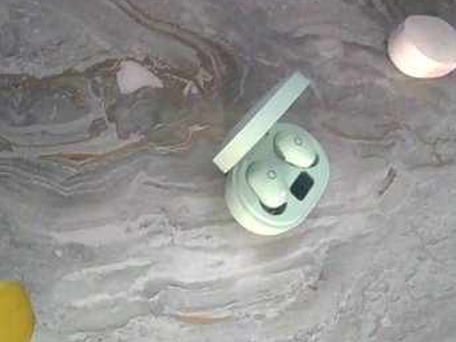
If this image is rotated 90 degrees clockwise, would the shut white oval pod end up above or below the gripper?
Below.

If I pad the canvas so the shut white oval pod ends up centred, which side needs the extra padding, right or left?
Right.

